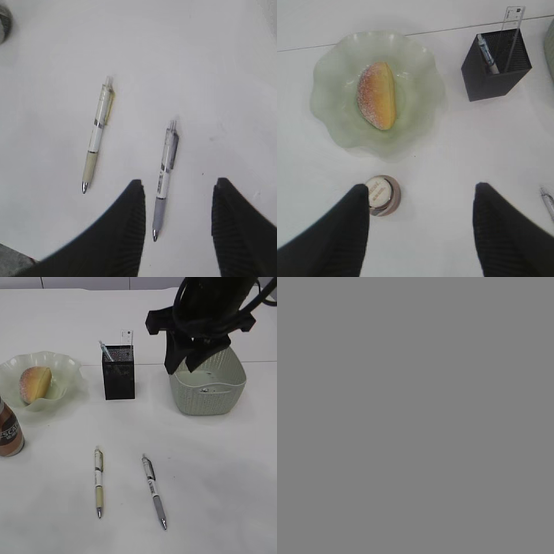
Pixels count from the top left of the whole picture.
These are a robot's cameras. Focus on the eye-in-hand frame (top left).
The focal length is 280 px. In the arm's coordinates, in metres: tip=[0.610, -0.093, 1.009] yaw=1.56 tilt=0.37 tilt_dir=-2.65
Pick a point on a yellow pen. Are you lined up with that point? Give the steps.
Yellow pen: at (97, 130)
Spot straight below the gripper: (206, 129)
Gap right in the picture: about -0.133 m
Gap up in the picture: about -0.001 m
Picture right, in the arm's axes = (cos(yaw), sin(yaw)) = (cos(1.56), sin(1.56)) = (0.011, 1.000)
Picture up, in the arm's axes = (-sin(yaw), cos(yaw)) = (-1.000, 0.011)
Move = gap right * picture right + gap up * picture up = -0.133 * (0.011, 1.000) + (-0.001) * (-1.000, 0.011) = (0.000, -0.133) m
Target = tip + move = (0.610, -0.093) + (0.000, -0.133) = (0.610, -0.226) m
Length of the move = sqrt(0.000^2 + (-0.133)^2) = 0.133 m
Lined up (within 0.02 m)? 0.133 >= 0.02, so no
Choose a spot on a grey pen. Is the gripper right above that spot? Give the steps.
Grey pen: at (165, 167)
Spot straight below the gripper: (206, 129)
Gap right in the picture: about -0.047 m
Gap up in the picture: about -0.044 m
Picture right, in the arm's axes = (cos(yaw), sin(yaw)) = (cos(1.56), sin(1.56)) = (0.011, 1.000)
Picture up, in the arm's axes = (-sin(yaw), cos(yaw)) = (-1.000, 0.011)
Move = gap right * picture right + gap up * picture up = -0.047 * (0.011, 1.000) + (-0.044) * (-1.000, 0.011) = (0.043, -0.047) m
Target = tip + move = (0.610, -0.093) + (0.043, -0.047) = (0.653, -0.140) m
Length of the move = sqrt(0.043^2 + (-0.047)^2) = 0.064 m
Lined up (within 0.02 m)? 0.064 >= 0.02, so no
